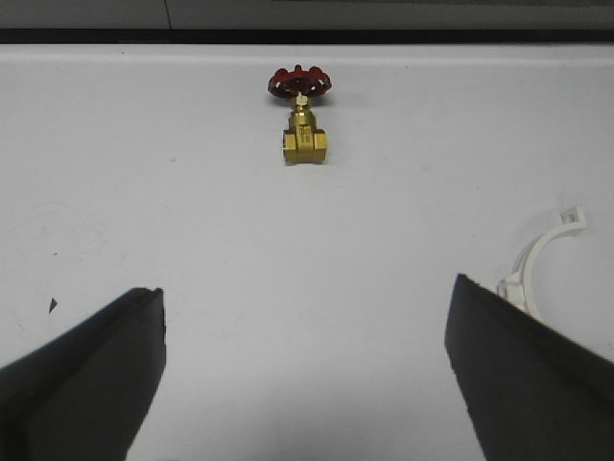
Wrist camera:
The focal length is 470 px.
the spot at pixel column 127, row 107 depth estimate (centimeters): 39.6
camera proximity the spot at pixel column 541, row 128 vs the spot at pixel column 235, row 330: spot at pixel column 235, row 330
camera-to-spot at pixel column 271, row 104 distance (centimeters): 41.3
